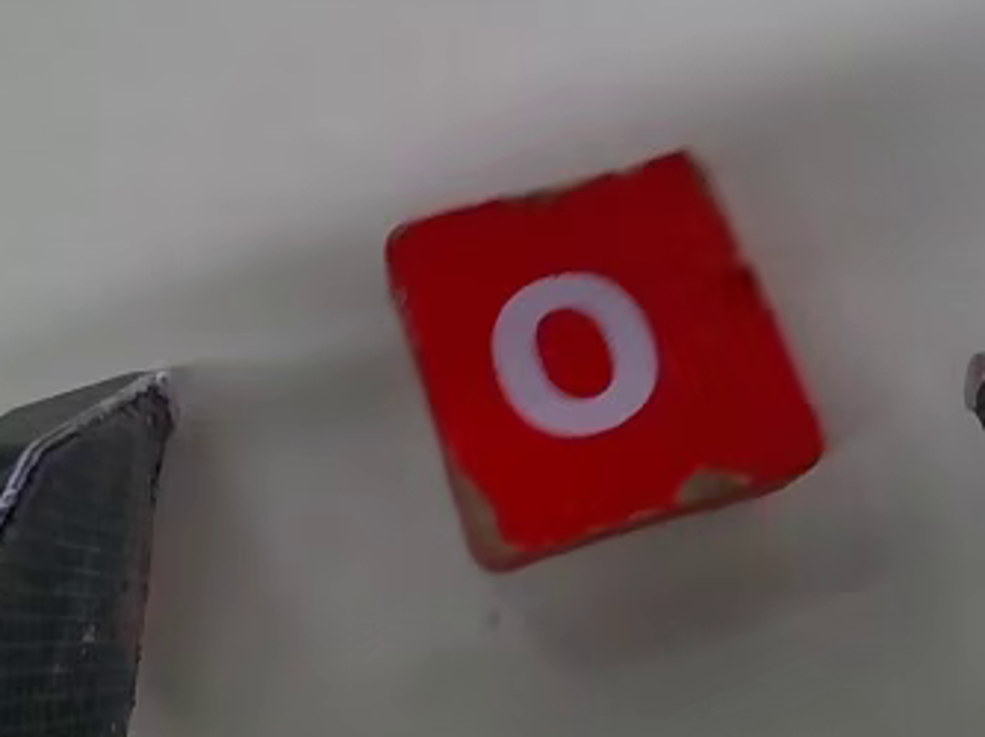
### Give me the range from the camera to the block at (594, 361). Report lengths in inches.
3.8 in

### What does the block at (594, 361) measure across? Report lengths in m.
0.030 m

